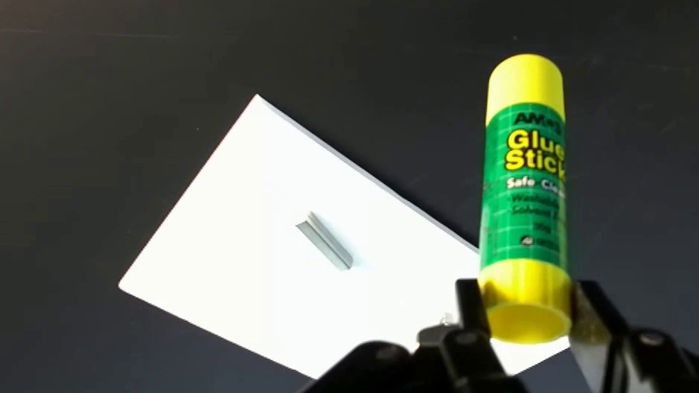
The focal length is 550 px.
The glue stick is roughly 0.026 m across.
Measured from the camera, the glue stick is 0.164 m away.
